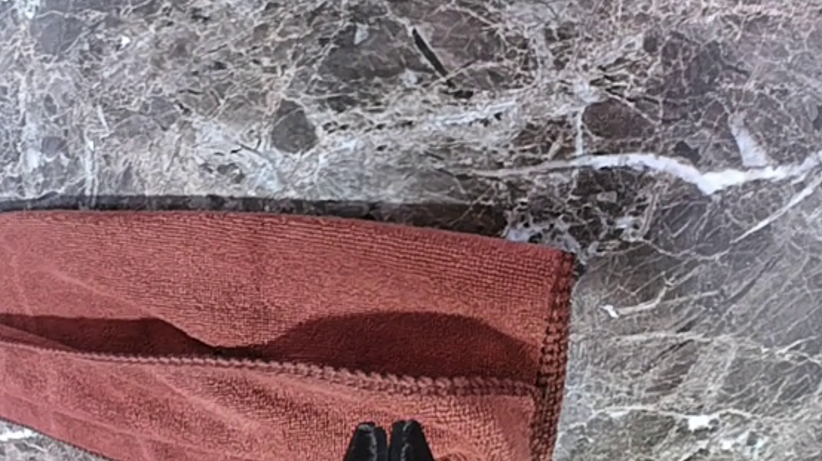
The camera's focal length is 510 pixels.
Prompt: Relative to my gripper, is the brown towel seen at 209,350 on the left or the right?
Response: left

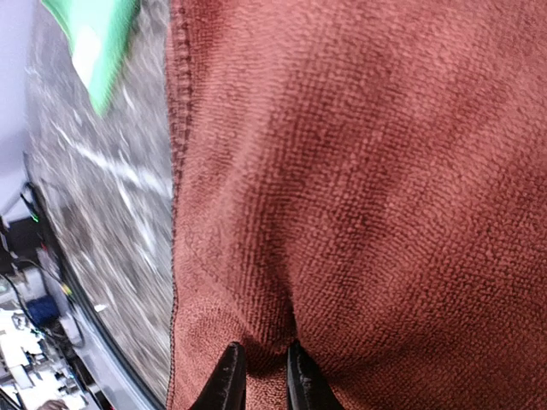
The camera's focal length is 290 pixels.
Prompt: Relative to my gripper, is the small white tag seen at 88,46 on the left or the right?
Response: left

